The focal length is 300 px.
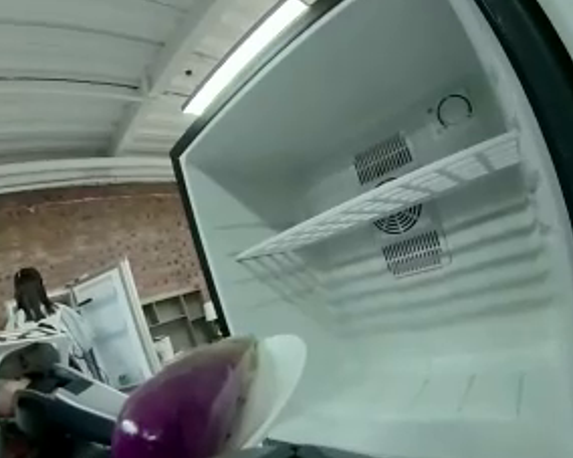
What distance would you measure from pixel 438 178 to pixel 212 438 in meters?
0.288

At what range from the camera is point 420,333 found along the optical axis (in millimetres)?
415

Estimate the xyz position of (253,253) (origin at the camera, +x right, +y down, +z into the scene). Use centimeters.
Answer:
(-4.6, 3.2, 41.7)

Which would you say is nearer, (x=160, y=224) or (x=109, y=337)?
(x=109, y=337)

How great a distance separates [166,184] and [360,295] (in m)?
3.319

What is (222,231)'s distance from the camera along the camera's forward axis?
0.430m

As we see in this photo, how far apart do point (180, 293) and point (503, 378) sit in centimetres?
307.8

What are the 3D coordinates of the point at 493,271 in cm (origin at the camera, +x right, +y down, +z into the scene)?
(26.8, 4.4, 34.6)

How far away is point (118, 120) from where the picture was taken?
2639 mm

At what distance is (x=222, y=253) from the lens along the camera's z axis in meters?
0.417

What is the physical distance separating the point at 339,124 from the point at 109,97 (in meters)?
2.360

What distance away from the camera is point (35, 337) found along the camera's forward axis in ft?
0.619

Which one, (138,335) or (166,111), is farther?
(166,111)

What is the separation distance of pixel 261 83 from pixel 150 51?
91.57 inches

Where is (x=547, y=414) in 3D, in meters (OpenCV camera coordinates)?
(0.238, 0.154, 0.186)

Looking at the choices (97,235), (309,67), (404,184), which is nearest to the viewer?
(404,184)

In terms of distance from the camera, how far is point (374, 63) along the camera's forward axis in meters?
0.319

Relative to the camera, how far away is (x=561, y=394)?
0.658 feet

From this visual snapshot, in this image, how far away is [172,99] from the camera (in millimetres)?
2610

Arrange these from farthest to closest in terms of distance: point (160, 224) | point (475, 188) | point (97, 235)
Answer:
point (160, 224)
point (97, 235)
point (475, 188)

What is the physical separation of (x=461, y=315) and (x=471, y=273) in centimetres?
6.3

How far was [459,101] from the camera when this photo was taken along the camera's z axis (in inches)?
14.43

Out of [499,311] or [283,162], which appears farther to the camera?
[283,162]
